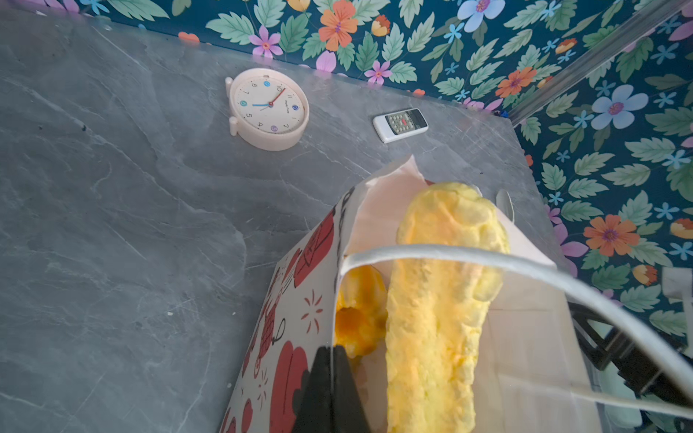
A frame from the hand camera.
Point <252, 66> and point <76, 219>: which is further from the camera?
point <252, 66>
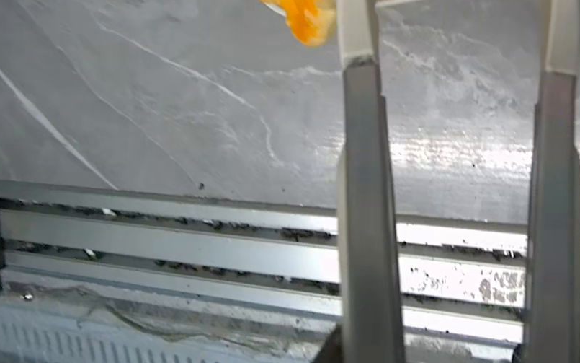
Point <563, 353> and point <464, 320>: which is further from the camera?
point <464, 320>
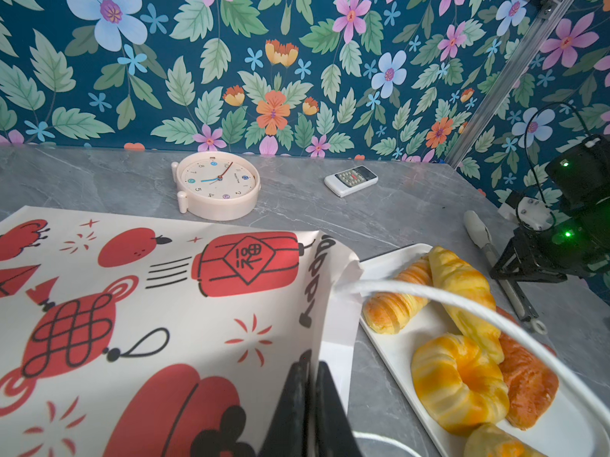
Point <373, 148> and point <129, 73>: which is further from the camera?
point <373, 148>
